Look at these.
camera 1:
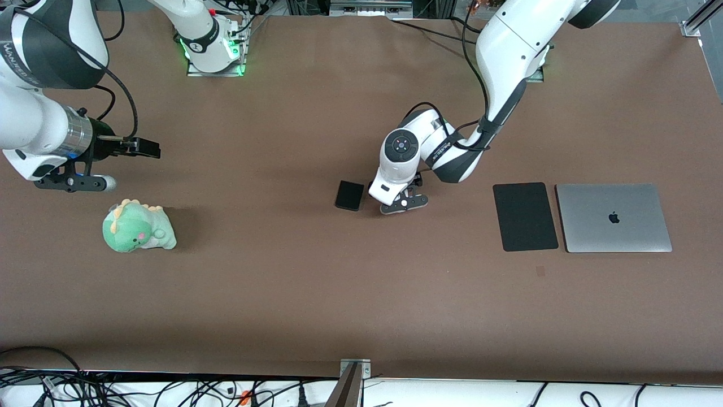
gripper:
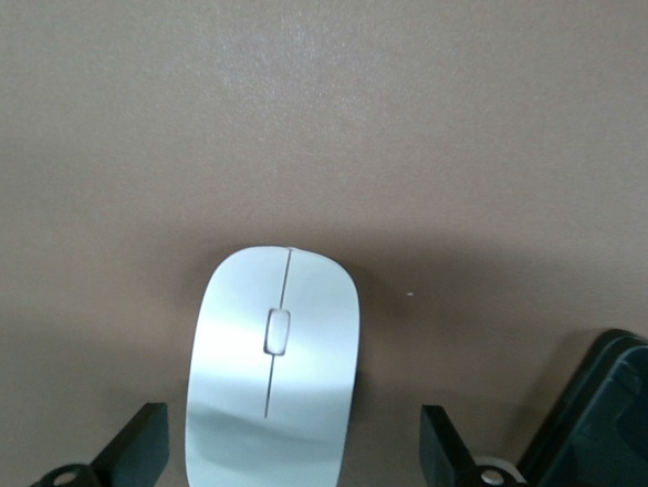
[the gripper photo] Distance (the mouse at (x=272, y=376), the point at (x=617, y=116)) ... 15.1 cm
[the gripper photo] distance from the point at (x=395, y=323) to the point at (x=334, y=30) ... 10.9 cm
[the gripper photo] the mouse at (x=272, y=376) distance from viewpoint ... 14.6 cm
